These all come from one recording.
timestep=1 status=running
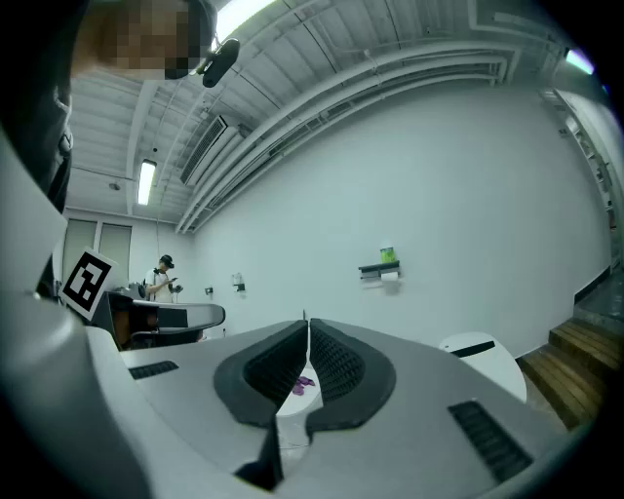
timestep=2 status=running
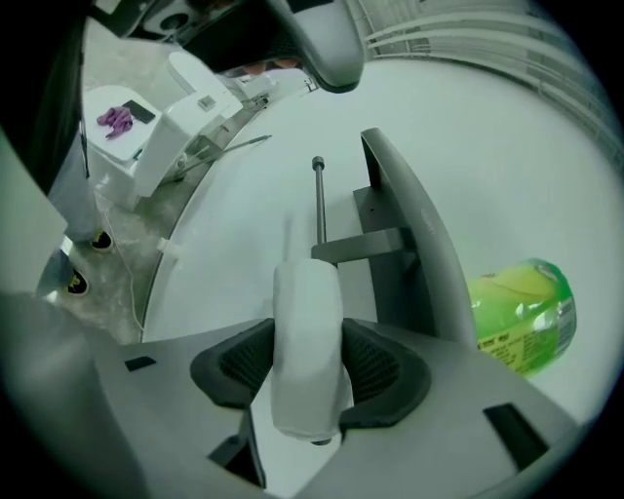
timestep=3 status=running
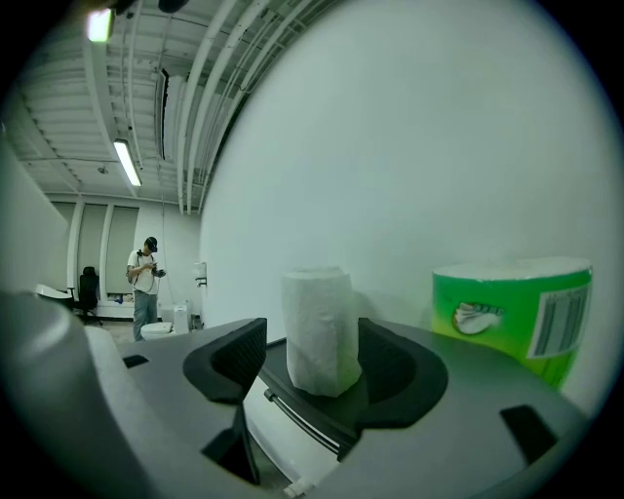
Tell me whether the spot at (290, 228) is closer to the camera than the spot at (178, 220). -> yes
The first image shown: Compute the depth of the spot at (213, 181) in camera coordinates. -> 177.6 cm
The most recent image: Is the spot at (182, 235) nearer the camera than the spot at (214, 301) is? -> no
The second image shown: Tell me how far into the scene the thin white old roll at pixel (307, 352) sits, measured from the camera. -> 7.4 cm
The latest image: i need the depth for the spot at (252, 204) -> 41.3 cm
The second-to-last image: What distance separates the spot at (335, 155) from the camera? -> 30.6 cm
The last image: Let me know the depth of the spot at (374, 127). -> 14.5 cm
